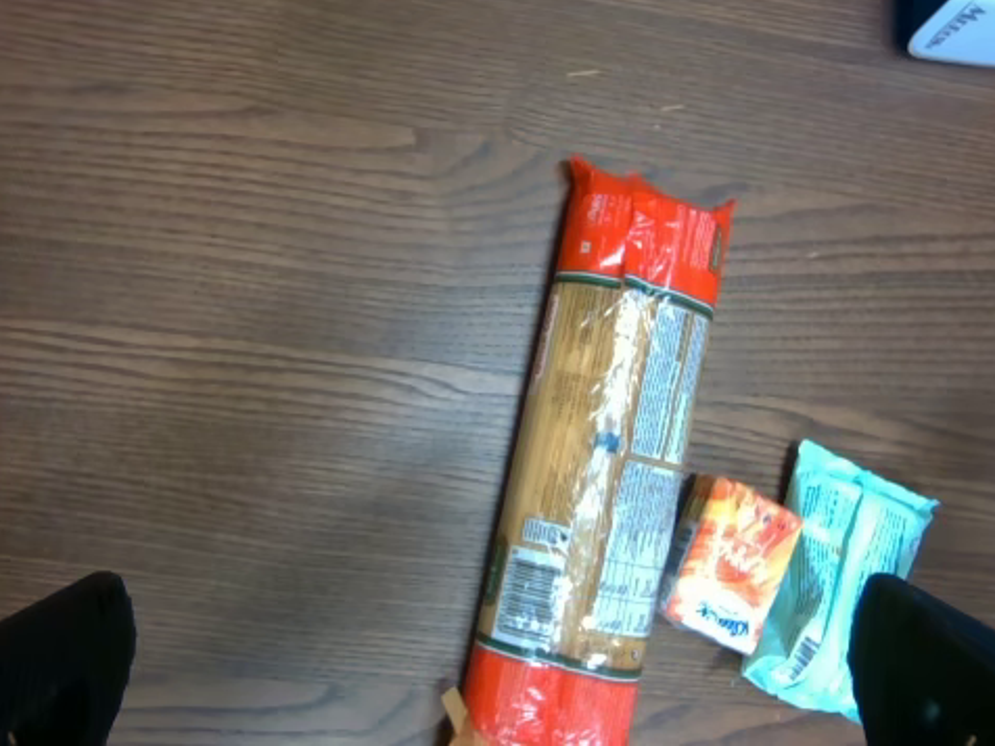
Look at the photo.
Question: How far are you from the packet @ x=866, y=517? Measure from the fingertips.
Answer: roughly 32.5 cm

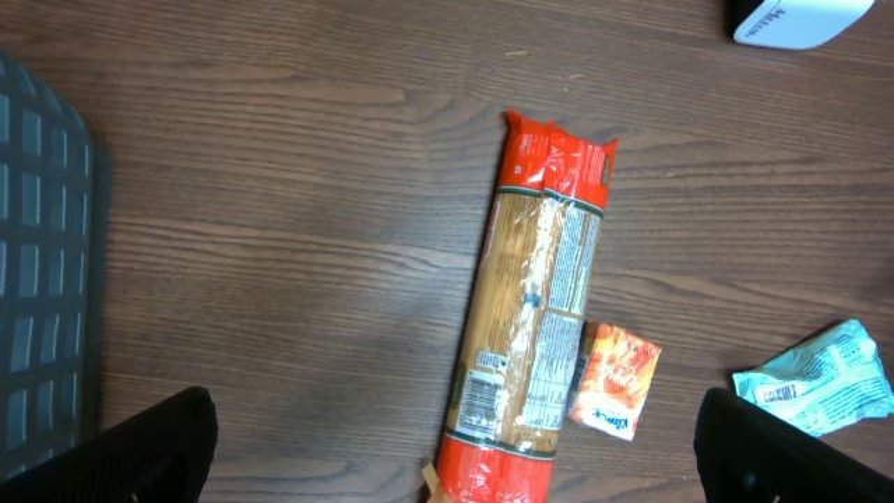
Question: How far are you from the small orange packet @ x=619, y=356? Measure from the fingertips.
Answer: roughly 27.2 cm

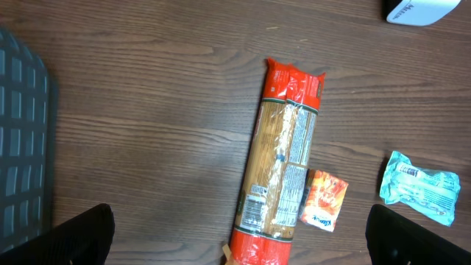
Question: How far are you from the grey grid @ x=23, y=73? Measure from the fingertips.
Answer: roughly 28.1 cm

